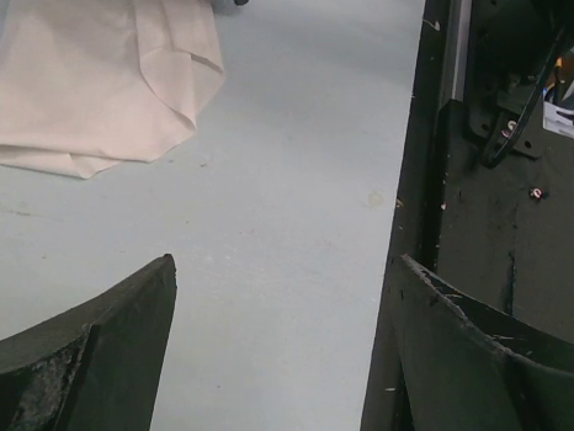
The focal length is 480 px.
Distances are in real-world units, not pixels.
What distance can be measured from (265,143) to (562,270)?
0.785 feet

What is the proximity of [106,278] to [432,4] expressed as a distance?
14.73 inches

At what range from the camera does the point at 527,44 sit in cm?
37.5

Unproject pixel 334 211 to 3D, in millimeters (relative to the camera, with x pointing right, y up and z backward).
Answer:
(32, 3, -328)

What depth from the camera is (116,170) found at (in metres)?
0.295

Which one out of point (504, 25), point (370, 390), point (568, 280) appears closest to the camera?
point (370, 390)

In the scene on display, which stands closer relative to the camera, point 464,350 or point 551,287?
point 464,350

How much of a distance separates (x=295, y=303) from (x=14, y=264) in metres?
0.161

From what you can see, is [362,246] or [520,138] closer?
[362,246]

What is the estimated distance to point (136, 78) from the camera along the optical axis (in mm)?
318

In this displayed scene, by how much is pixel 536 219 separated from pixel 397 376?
0.551 ft

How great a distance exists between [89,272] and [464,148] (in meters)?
0.286

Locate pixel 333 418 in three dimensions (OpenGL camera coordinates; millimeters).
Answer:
(27, -119, -281)

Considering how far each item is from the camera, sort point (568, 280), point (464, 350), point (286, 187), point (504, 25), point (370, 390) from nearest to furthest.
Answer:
point (464, 350), point (370, 390), point (286, 187), point (568, 280), point (504, 25)

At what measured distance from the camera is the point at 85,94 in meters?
0.304

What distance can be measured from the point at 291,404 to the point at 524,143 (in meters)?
0.274

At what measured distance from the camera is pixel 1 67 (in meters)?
0.297

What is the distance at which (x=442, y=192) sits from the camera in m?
0.356

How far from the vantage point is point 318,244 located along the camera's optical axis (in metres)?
0.317

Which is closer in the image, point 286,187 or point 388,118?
point 286,187

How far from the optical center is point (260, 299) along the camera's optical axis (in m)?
0.293

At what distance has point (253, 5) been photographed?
37.0cm

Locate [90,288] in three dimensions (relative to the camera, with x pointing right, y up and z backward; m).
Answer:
(-0.110, -0.041, -0.269)
